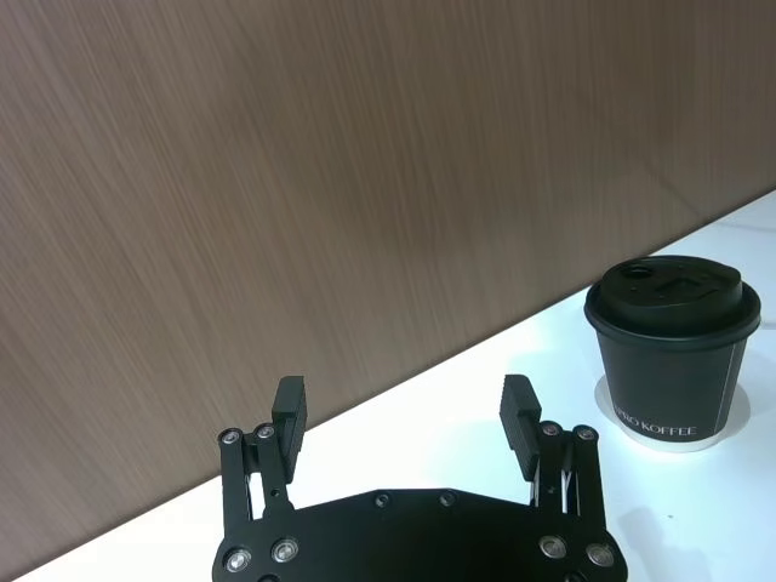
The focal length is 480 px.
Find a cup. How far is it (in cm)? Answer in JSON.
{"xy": [673, 352], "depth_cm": 25.3}
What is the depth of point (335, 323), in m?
0.398
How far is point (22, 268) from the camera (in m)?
0.295
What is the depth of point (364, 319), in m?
0.409
